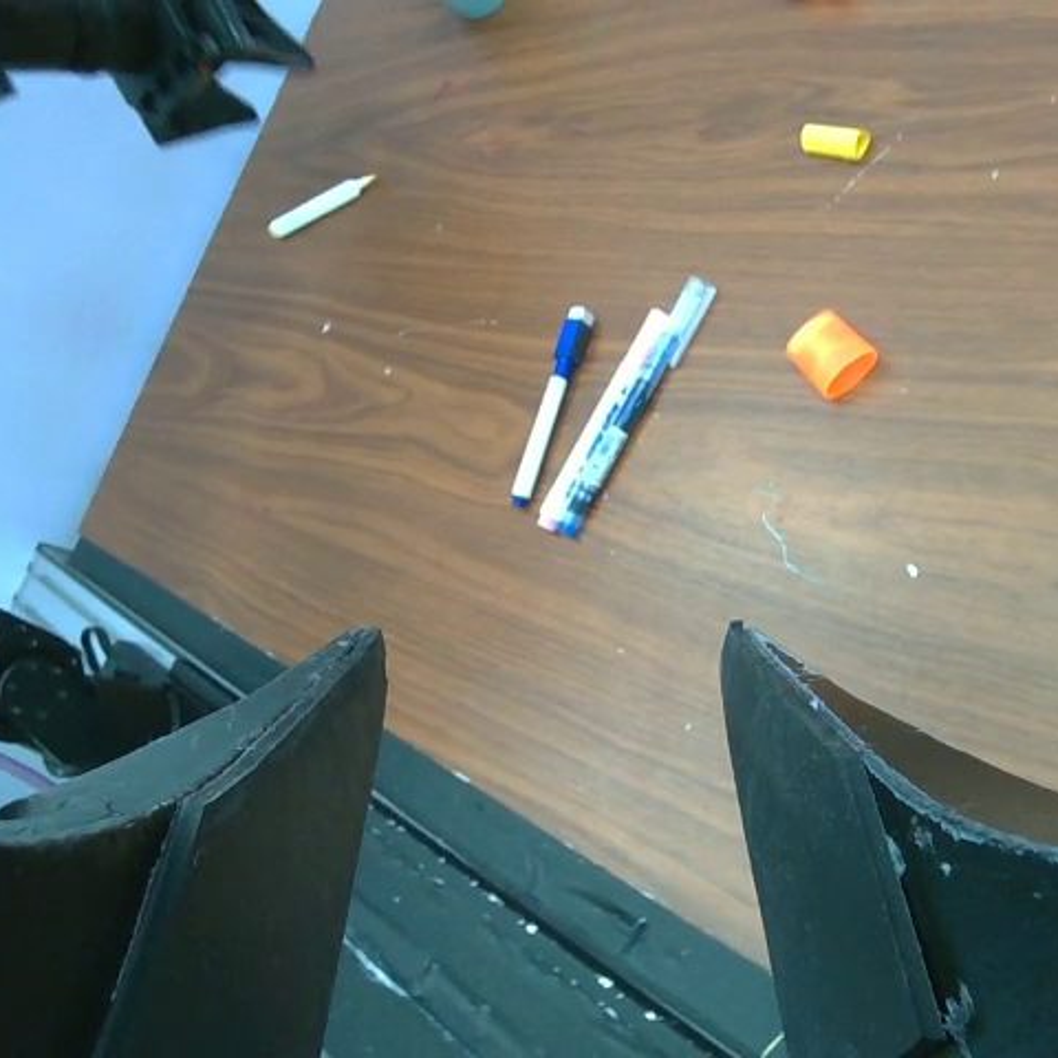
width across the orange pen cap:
36 millimetres
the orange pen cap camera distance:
364 millimetres
